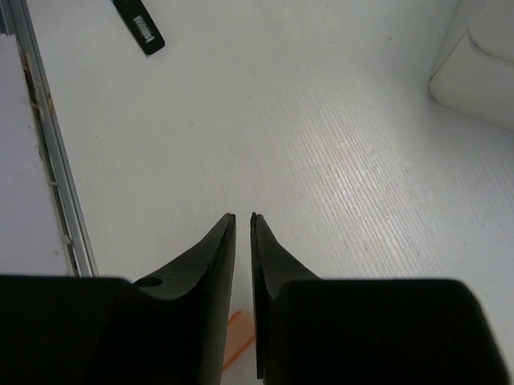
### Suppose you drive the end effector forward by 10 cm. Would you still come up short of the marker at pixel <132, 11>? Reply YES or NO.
YES.

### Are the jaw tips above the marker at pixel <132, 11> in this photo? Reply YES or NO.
NO.

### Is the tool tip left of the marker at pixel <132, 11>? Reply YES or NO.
NO.

